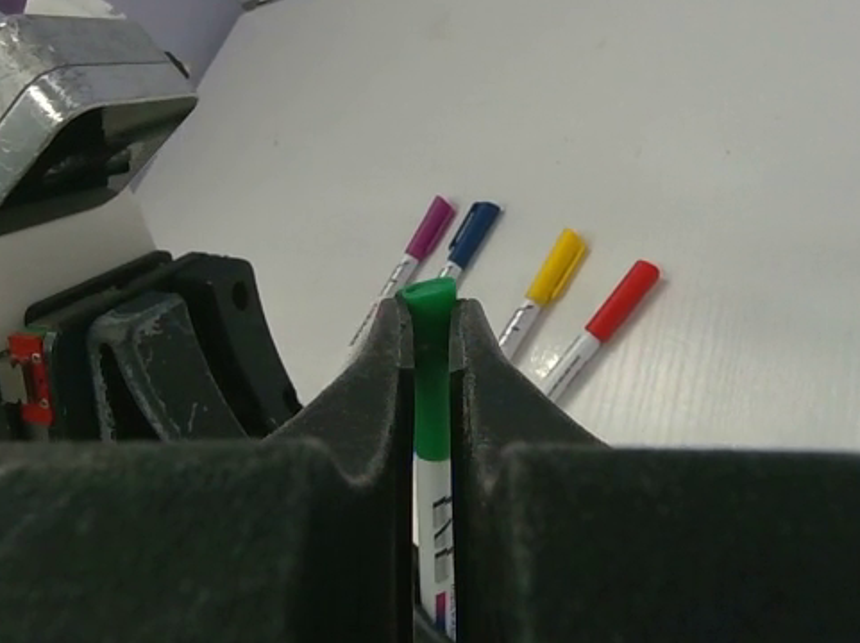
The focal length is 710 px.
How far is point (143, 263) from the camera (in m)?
0.183
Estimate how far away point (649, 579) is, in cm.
3.1
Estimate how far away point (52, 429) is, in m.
0.146
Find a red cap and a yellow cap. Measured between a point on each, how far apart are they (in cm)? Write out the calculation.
Red cap: pixel (644, 275), depth ~ 31.5 cm
Yellow cap: pixel (567, 250), depth ~ 35.0 cm
Difference across the image ~ 3.0 cm
Depth difference = 35.0 - 31.5 = 3.5 cm
Straight-line distance = sqrt(difference across the image**2 + depth difference**2) = sqrt(3.0**2 + 3.5**2) = 4.6 cm
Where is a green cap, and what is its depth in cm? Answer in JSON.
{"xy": [430, 299], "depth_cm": 13.6}
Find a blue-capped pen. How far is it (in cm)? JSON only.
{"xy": [481, 218], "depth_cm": 39.8}
